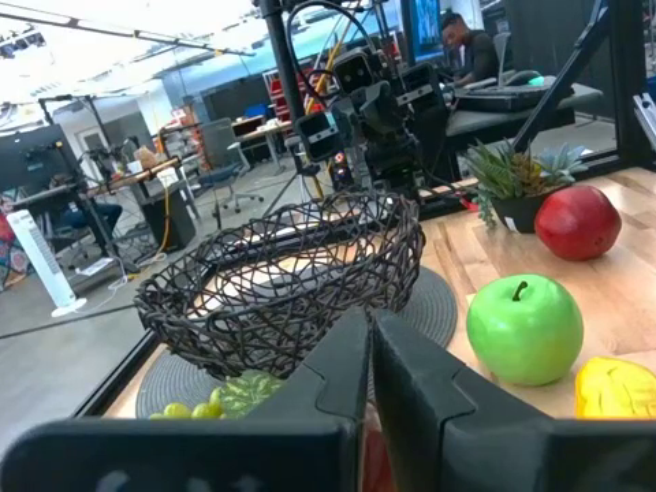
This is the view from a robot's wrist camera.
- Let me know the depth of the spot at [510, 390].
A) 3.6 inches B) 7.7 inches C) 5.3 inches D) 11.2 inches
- D
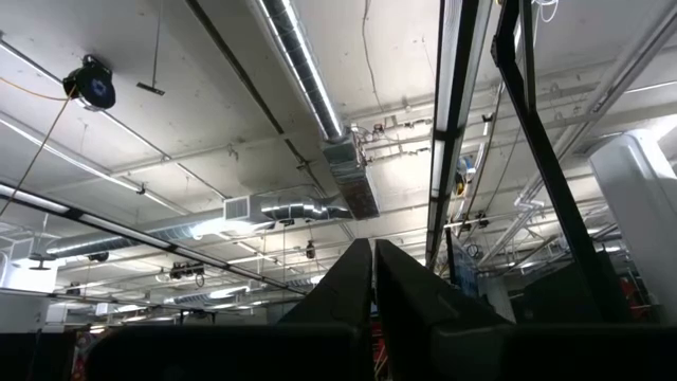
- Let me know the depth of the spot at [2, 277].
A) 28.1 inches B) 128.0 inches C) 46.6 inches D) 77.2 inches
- B
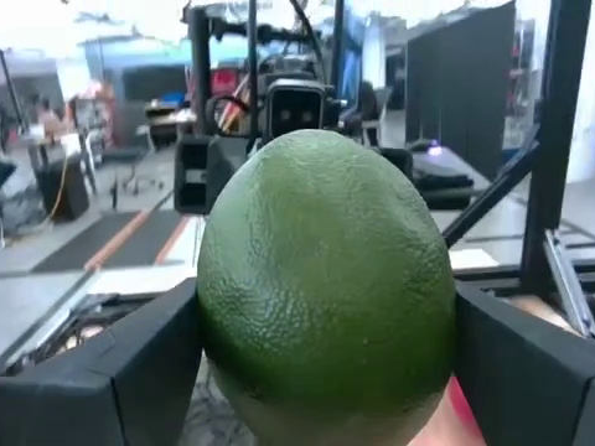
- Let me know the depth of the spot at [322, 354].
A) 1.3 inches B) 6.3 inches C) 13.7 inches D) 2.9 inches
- D
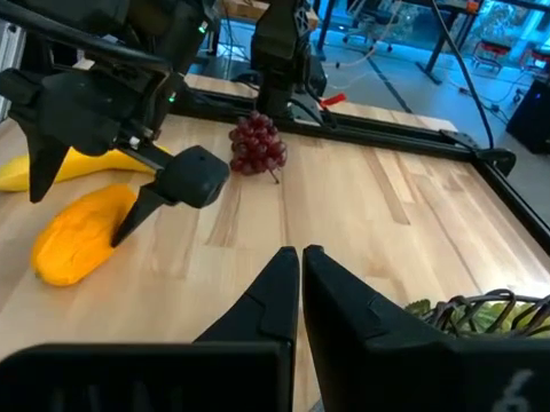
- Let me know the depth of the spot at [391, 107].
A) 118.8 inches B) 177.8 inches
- A
